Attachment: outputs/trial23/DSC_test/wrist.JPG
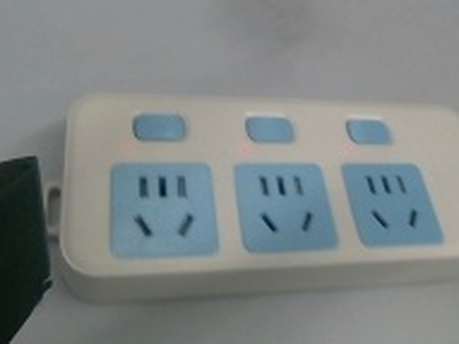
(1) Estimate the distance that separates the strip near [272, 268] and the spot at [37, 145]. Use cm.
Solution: 10.8 centimetres
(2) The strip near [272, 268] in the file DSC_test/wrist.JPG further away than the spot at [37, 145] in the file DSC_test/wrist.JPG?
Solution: Nope
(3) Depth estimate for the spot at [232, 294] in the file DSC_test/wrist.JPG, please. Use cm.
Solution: 19.9 centimetres
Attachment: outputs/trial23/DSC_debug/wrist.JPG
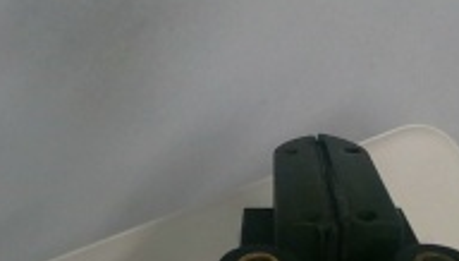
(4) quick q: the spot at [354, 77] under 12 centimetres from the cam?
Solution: Nope
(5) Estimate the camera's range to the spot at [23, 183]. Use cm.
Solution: 14.6 centimetres
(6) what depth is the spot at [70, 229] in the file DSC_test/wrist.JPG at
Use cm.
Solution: 16.7 centimetres
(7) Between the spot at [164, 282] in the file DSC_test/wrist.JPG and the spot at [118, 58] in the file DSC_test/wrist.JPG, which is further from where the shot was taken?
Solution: The spot at [118, 58] in the file DSC_test/wrist.JPG
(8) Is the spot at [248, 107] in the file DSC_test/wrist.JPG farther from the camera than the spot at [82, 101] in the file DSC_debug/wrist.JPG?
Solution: Yep
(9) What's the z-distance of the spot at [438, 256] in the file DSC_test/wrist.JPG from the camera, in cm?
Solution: 18.8 centimetres
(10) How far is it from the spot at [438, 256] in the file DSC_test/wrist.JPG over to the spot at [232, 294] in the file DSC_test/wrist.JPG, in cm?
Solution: 7.7 centimetres
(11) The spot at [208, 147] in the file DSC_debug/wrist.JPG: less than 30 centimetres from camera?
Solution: Yep
